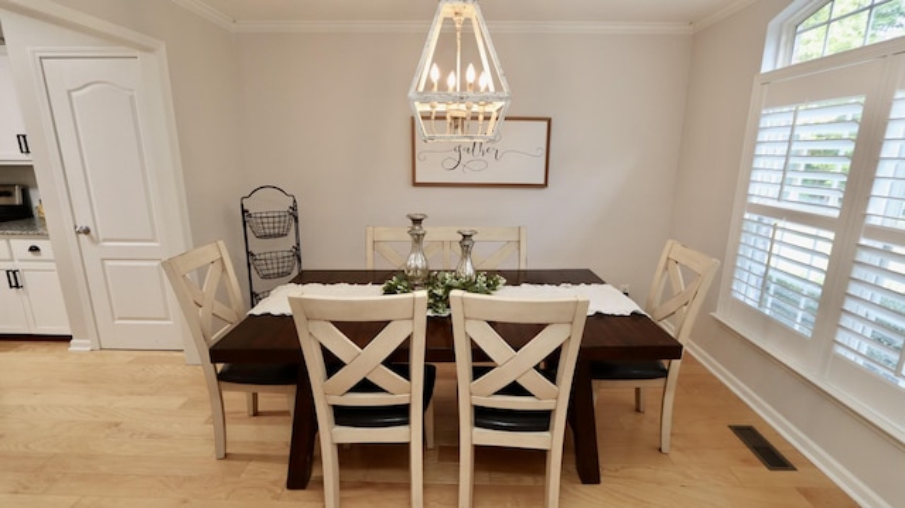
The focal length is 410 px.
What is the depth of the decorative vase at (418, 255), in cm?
202.0
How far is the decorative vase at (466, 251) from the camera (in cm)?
200.6
